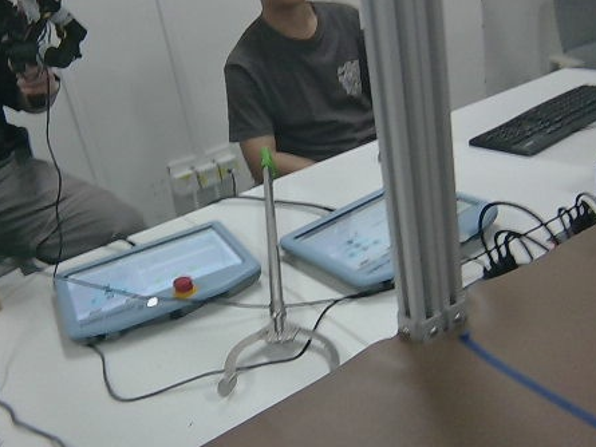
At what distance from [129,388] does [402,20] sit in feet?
1.61

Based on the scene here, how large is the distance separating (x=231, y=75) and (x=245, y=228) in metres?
0.66

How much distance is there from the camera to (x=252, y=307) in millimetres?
811

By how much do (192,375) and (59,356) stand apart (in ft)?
0.63

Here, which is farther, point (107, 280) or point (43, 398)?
point (107, 280)

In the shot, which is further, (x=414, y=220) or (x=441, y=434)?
(x=414, y=220)

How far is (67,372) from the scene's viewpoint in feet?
2.44

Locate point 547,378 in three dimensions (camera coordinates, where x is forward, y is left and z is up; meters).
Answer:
(0.507, -0.198, -0.123)

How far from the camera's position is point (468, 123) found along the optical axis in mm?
1258

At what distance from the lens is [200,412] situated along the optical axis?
64.7 centimetres

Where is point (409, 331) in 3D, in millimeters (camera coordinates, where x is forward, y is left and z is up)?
(578, -102, -99)

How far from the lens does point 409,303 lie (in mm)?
569

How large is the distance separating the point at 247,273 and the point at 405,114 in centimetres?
41.8

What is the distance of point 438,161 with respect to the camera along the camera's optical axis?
1.745 ft

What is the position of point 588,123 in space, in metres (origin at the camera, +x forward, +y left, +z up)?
(1.177, -0.540, 0.186)

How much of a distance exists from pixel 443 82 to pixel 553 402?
26.5cm

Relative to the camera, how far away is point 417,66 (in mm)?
496

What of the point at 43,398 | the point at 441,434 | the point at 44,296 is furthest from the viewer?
the point at 44,296

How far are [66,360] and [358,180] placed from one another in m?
0.57

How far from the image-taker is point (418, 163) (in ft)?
1.73

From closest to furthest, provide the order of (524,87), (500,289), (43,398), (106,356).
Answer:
(500,289)
(43,398)
(106,356)
(524,87)

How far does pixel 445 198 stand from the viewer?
0.55 m
